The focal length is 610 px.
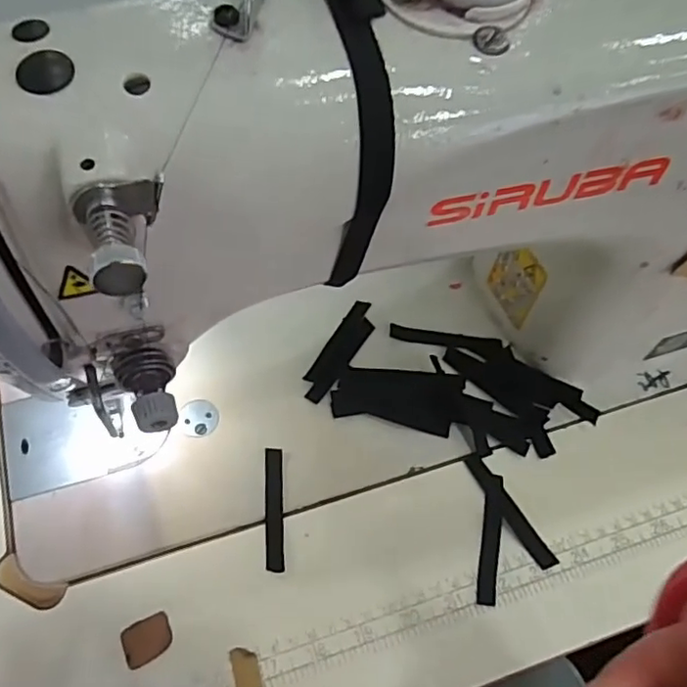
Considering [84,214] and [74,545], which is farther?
[74,545]

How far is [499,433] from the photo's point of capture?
14.72 inches

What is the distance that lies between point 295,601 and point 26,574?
5.67 inches

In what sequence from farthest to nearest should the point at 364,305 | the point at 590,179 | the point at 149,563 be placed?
the point at 364,305 > the point at 149,563 > the point at 590,179

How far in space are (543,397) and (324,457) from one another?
0.471 feet

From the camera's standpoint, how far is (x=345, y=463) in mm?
360

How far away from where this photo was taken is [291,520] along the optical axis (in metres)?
0.34

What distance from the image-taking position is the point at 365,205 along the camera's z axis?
20.3 centimetres

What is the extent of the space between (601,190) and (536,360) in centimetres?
17.4

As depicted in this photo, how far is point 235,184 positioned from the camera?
7.42 inches

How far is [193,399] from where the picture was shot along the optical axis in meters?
0.37

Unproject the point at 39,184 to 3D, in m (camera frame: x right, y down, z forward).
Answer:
(-0.086, -0.045, 0.171)

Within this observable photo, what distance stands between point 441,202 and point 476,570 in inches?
8.26

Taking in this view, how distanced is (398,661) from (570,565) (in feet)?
0.36

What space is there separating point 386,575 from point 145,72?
265mm

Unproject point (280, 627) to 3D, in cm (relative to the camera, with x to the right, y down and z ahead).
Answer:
(-3.3, 14.8, 30.8)

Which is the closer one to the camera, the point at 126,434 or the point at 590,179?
the point at 590,179

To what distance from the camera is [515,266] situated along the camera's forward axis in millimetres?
387

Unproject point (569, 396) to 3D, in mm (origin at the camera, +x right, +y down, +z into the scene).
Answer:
(142, 34, 391)

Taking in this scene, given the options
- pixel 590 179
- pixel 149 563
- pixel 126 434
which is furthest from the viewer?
pixel 126 434

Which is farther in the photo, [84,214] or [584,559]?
[584,559]

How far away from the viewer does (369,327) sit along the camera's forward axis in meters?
0.41

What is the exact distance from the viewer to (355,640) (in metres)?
0.31
